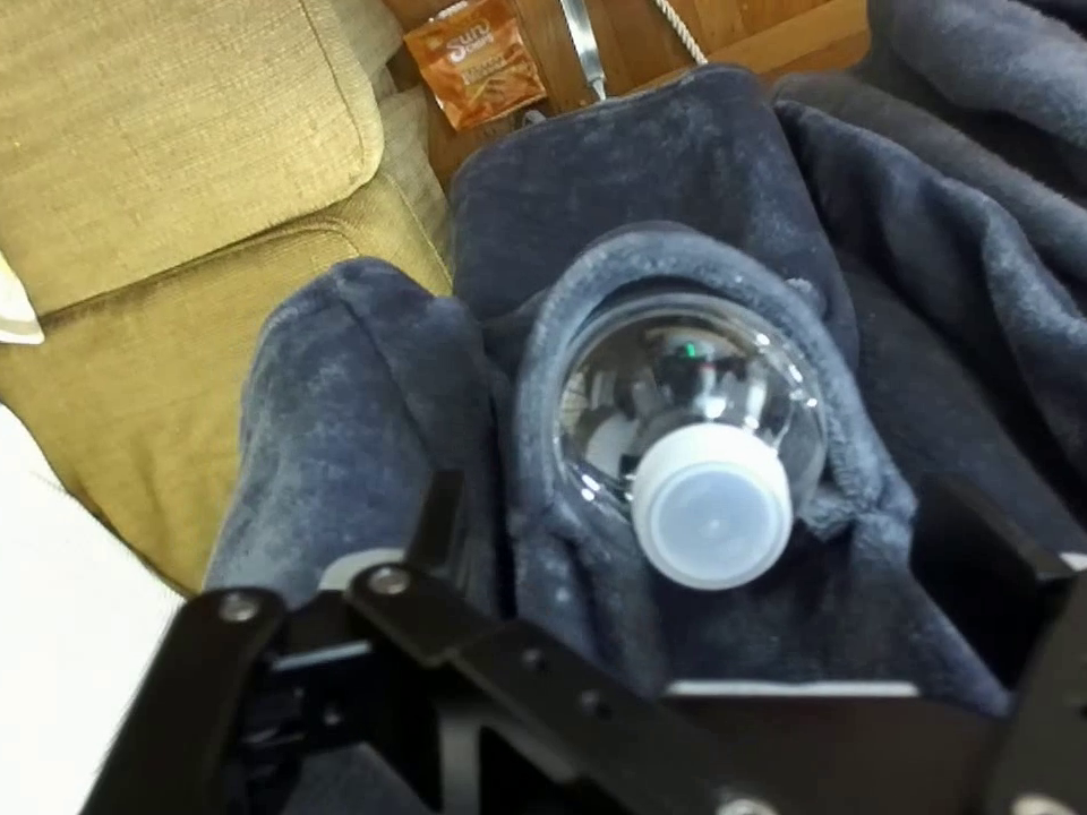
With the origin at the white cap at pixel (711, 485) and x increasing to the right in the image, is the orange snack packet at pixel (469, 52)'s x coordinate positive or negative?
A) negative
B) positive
A

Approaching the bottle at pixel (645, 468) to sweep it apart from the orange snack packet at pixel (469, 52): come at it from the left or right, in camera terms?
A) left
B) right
A

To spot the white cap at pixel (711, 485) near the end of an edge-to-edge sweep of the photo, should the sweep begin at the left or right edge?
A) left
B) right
A

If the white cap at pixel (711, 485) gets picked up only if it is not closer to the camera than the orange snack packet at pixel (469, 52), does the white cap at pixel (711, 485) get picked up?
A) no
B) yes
A

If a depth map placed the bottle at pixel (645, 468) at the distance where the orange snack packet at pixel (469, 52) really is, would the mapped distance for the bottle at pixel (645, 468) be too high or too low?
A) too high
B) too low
A

